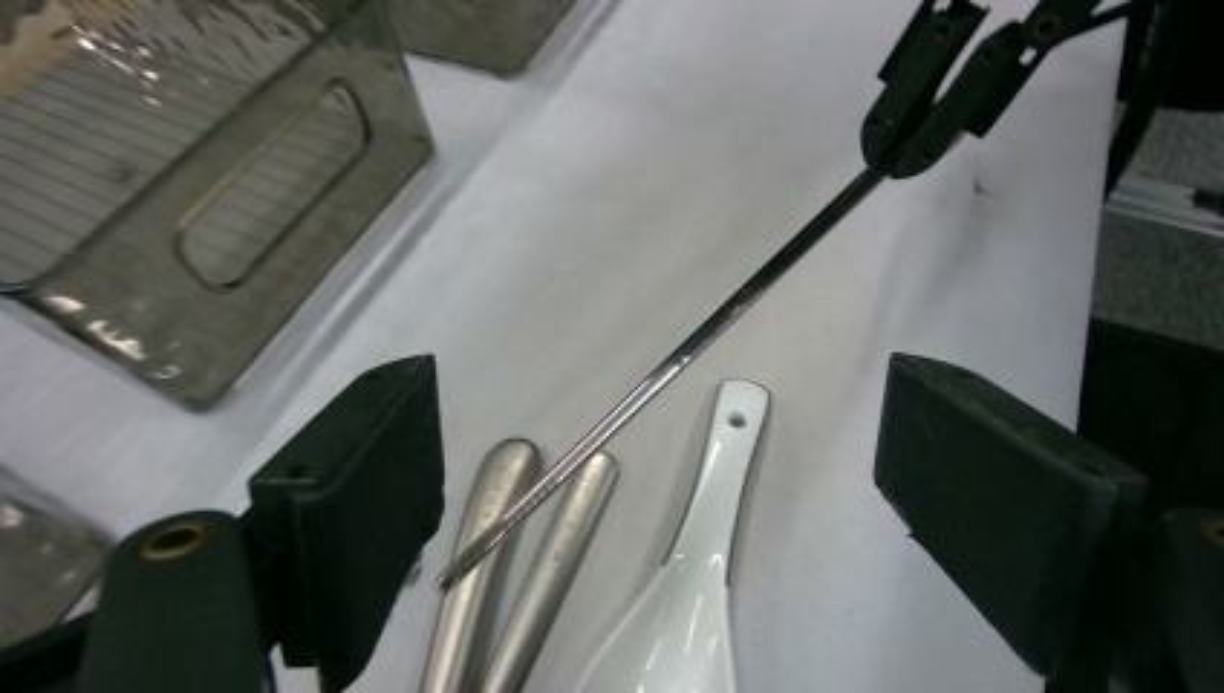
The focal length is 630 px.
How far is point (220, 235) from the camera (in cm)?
19.8
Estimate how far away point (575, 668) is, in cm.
17.5
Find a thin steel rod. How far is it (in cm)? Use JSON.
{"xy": [506, 526], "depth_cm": 19.5}
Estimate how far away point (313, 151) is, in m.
0.22
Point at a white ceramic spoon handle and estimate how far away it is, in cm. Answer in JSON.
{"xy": [740, 408], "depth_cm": 20.9}
